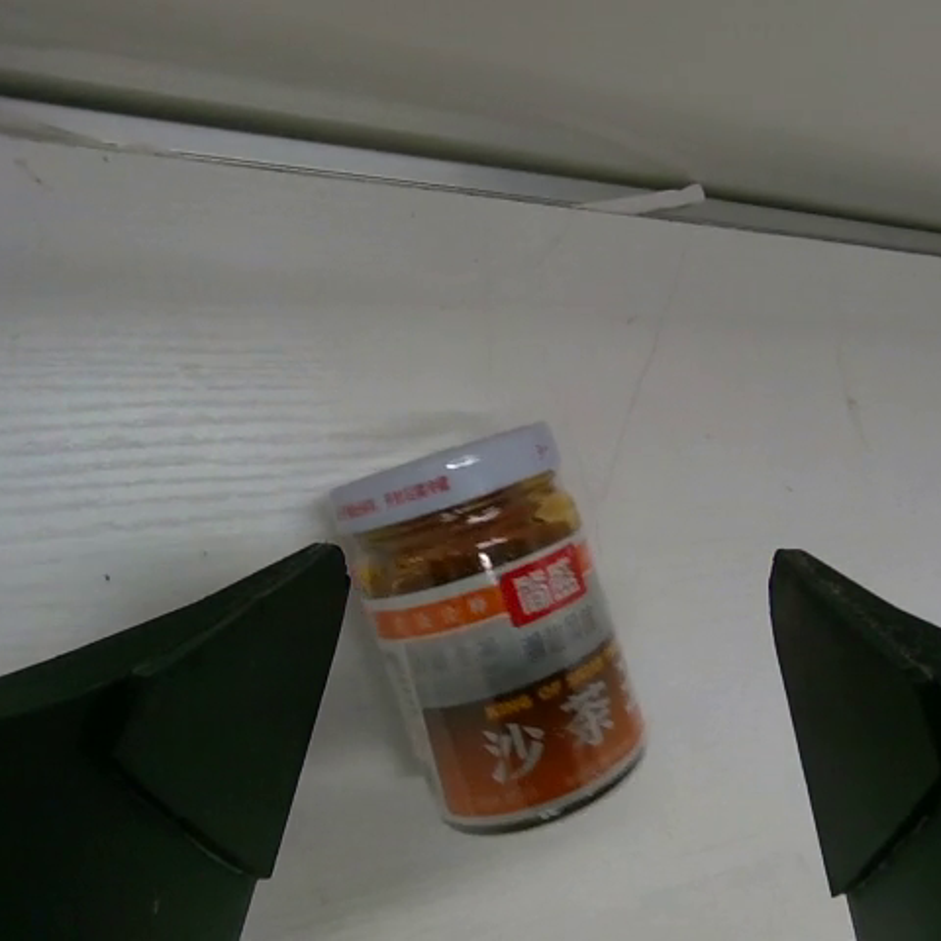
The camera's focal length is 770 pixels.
Q: Measure the width of the brown jar from the image. Give it in m. Leave out the unit.
A: 0.053
Q: I need the length of the brown jar. Give it in m. Leave out the unit.
A: 0.086
